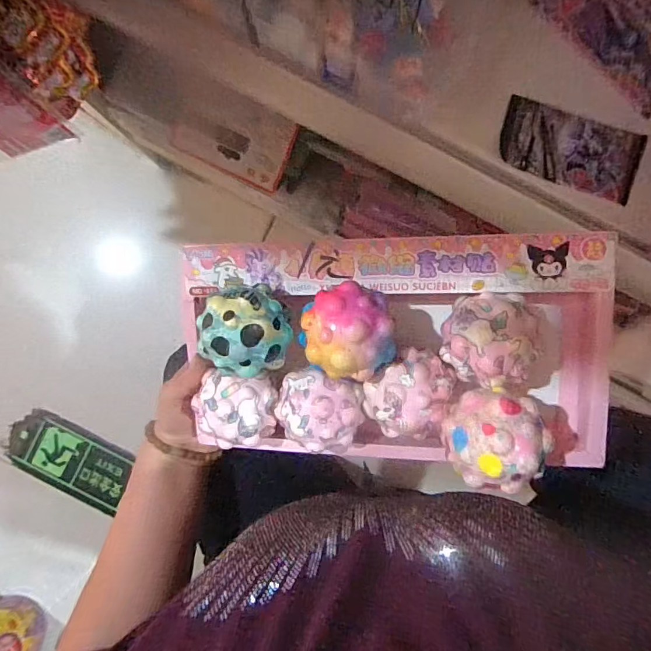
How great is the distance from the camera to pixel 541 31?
39.7 centimetres

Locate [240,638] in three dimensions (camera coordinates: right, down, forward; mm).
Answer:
(-44, 161, 237)

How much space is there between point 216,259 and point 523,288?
0.740 ft

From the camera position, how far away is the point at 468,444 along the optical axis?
288 mm

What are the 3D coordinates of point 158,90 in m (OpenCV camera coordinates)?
(-0.223, -0.314, 0.615)

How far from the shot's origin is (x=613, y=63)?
39.9 centimetres

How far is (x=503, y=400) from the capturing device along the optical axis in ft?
0.946

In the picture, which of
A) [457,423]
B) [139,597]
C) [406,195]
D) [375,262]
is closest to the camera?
[457,423]

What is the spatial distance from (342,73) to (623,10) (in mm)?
255

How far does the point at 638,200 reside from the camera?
0.402 meters

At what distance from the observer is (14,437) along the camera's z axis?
0.932 m

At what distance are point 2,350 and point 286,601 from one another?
1.056m

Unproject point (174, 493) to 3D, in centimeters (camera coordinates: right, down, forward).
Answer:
(-13.2, 14.6, 40.1)

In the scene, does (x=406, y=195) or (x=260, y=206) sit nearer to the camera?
(x=406, y=195)

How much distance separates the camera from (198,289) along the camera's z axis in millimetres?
360

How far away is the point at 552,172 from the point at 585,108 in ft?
0.204

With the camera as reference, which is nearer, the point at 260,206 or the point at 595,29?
the point at 595,29

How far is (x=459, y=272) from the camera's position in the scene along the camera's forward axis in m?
0.325

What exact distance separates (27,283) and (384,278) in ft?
3.340

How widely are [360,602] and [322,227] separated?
1.865ft

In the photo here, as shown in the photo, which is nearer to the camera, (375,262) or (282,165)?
(375,262)

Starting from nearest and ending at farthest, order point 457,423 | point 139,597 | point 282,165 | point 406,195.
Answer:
point 457,423, point 139,597, point 406,195, point 282,165

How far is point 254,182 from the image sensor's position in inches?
26.24
